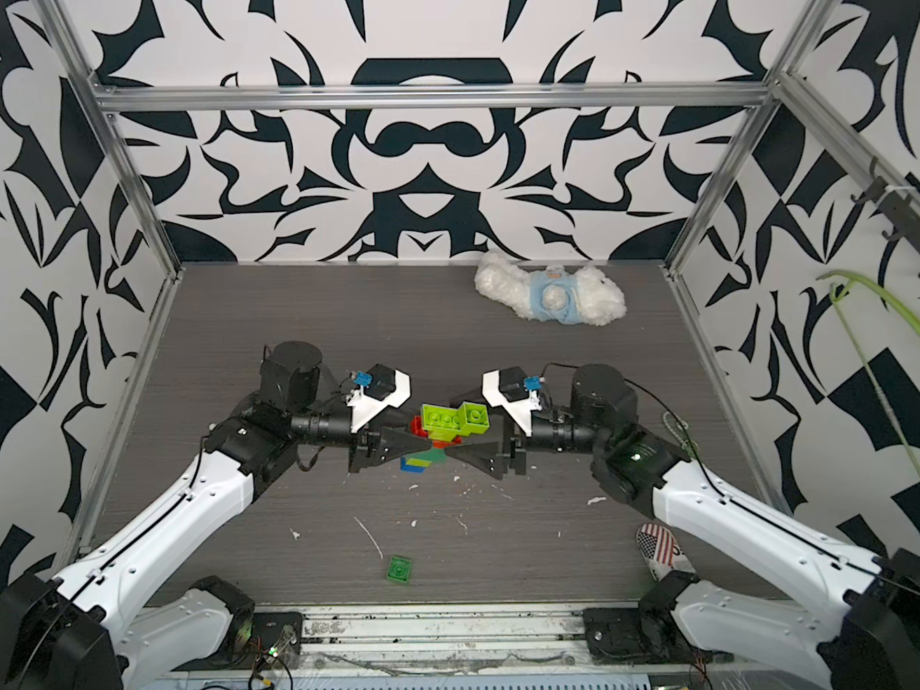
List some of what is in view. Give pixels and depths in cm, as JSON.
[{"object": "dark green small square brick", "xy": [399, 568], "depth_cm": 80.2}, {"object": "green plastic hanger", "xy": [837, 291], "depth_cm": 80.0}, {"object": "white plush toy", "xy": [553, 294], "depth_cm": 101.2}, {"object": "american flag item", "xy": [658, 548], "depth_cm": 81.0}]
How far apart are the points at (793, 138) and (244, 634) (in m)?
1.121
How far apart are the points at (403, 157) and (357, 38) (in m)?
0.247
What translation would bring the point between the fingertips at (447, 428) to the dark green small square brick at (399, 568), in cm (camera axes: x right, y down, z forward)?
-6.3, 23.4, 10.9
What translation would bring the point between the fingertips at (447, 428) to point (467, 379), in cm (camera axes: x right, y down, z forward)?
1.8, -7.2, -7.0
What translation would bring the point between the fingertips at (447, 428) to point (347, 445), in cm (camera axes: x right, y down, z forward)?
-12.6, 1.2, -4.4
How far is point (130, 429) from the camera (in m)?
0.980
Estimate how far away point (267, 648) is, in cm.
73.7
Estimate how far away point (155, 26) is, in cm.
86.2
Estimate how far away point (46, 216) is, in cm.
84.2
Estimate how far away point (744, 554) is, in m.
0.503
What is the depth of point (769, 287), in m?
0.975
